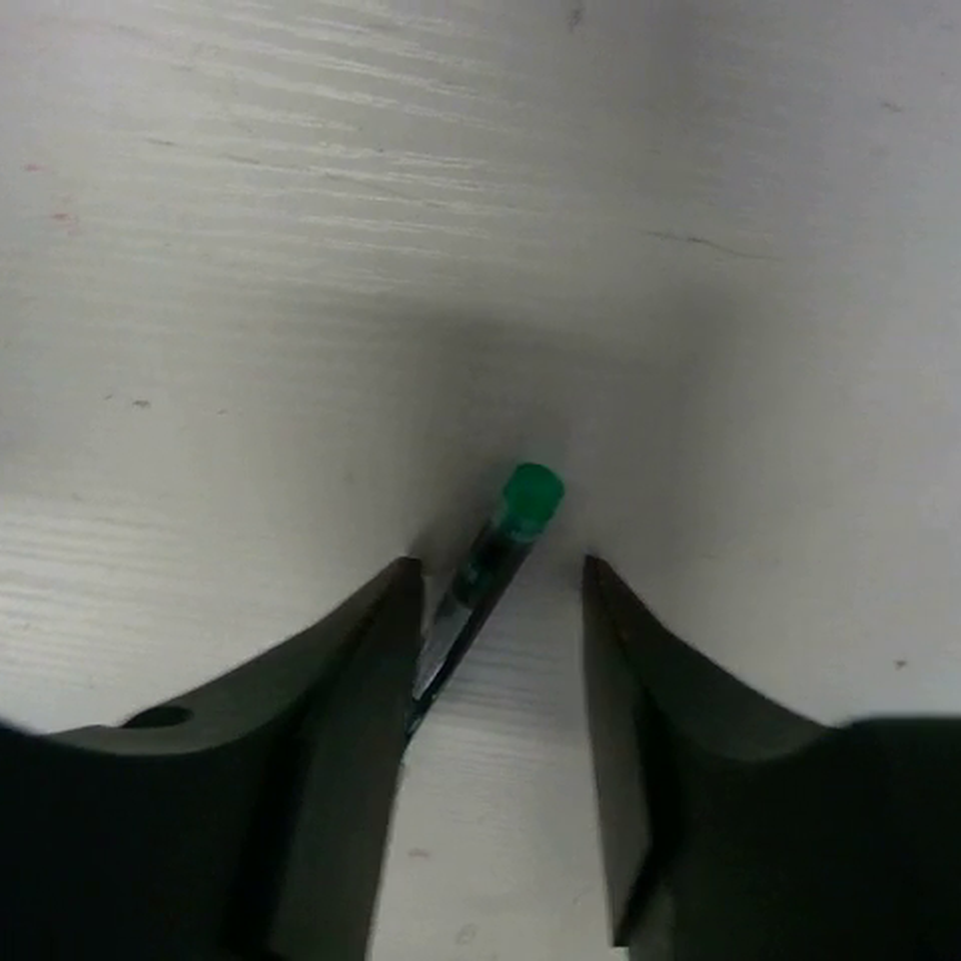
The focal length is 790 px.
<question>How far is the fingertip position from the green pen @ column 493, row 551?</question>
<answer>around 1.3 centimetres</answer>
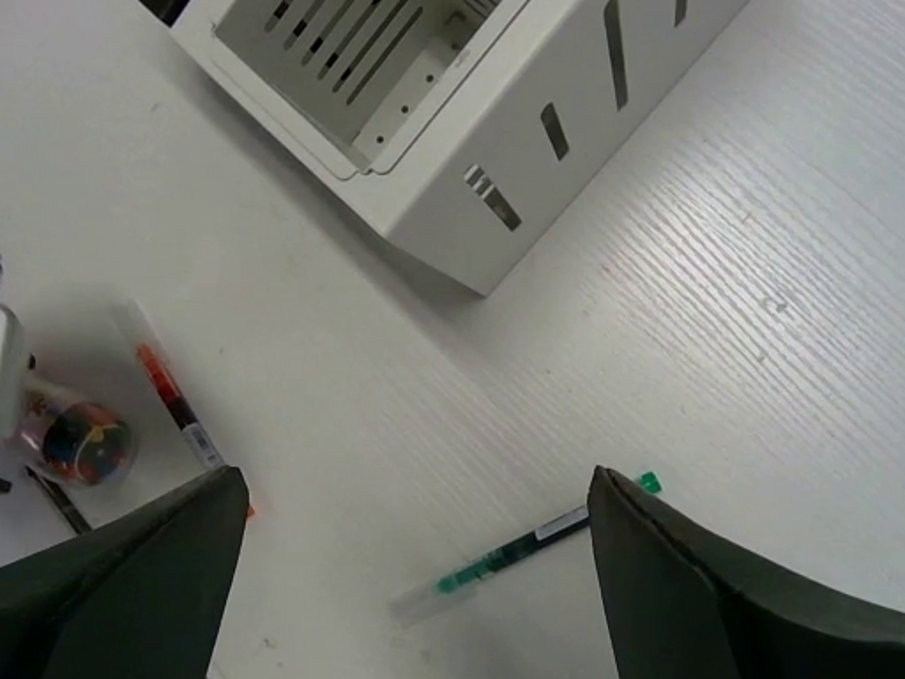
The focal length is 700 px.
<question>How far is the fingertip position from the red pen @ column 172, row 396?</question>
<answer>around 26.6 centimetres</answer>
